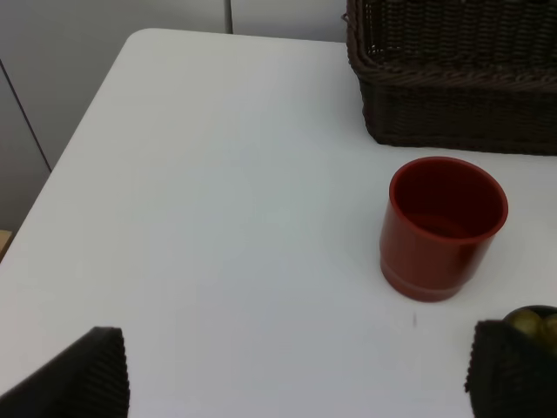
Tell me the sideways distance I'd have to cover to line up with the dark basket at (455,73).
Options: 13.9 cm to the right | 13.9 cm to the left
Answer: 13.9 cm to the right
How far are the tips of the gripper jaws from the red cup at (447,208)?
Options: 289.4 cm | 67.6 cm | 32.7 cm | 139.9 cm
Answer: 32.7 cm
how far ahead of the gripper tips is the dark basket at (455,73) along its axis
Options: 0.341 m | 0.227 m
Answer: 0.341 m
